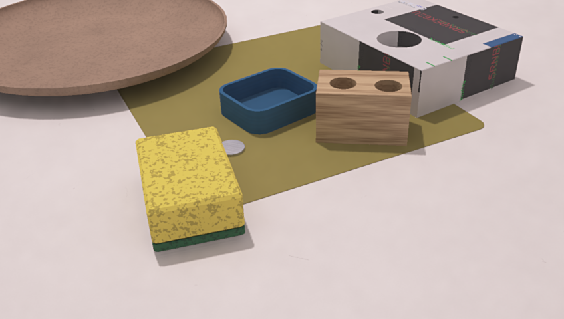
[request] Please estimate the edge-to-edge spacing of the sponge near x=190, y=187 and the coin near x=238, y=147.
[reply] about 0.9 cm
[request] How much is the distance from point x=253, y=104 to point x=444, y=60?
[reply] about 16.2 cm
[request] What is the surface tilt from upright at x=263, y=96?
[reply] about 90 degrees
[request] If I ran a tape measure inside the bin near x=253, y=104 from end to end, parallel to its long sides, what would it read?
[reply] about 6.5 cm
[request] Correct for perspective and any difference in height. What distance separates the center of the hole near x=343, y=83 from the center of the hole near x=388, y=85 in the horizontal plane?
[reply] about 3.4 cm
